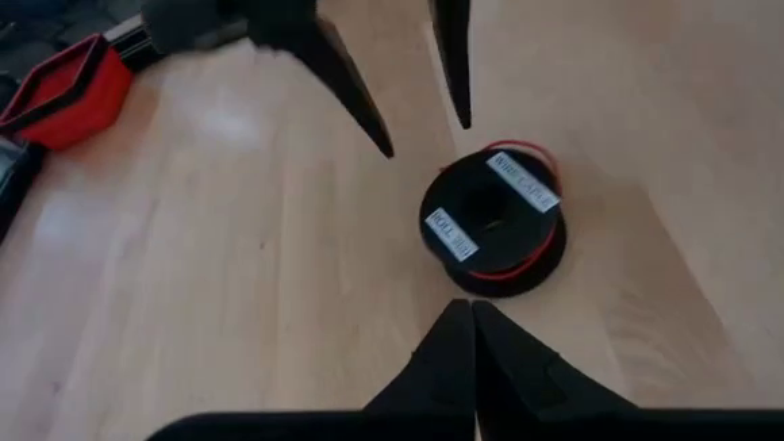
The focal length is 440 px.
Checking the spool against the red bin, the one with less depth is the spool.
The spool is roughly 2.6 in across.
